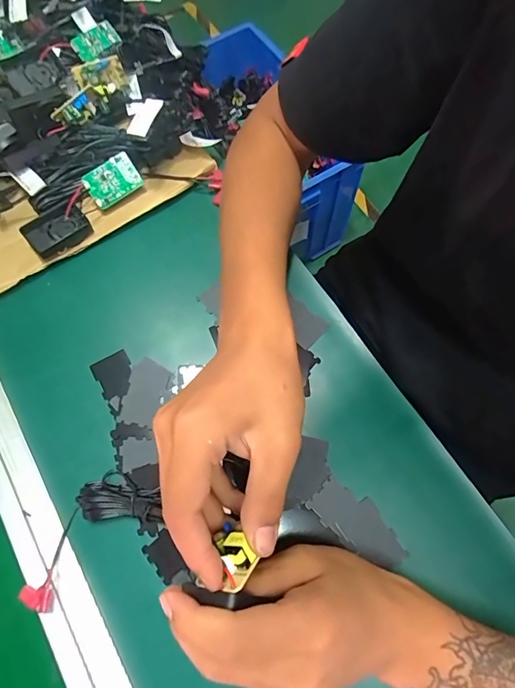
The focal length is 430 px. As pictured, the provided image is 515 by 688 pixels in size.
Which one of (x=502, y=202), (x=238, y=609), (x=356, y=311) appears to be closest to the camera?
(x=238, y=609)

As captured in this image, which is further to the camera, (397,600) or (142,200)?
(142,200)

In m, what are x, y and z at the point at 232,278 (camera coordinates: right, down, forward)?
(-0.019, -0.050, 0.330)

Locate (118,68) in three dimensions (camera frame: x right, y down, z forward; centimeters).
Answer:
(-14.4, -28.4, 44.2)

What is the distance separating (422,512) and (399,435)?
0.204 feet

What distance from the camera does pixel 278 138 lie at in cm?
36.8

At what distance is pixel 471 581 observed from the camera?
326 millimetres

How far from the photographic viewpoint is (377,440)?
364 mm

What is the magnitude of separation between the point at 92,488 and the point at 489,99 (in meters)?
0.381

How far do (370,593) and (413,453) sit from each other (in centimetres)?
13.5

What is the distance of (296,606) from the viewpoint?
0.224 metres

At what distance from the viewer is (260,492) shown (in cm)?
23.8

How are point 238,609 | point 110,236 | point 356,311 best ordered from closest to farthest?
point 238,609
point 110,236
point 356,311

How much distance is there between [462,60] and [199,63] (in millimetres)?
381

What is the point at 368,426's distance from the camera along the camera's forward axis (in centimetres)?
36.8

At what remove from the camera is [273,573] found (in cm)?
25.2

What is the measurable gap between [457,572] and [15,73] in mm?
608

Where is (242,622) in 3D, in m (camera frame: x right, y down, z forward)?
(-0.007, 0.139, 0.214)

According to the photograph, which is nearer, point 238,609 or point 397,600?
point 238,609

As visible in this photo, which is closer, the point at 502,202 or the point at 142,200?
the point at 502,202

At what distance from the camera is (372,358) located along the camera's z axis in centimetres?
39.1

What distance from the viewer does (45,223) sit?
17.01 inches

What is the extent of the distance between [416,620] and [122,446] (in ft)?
0.819
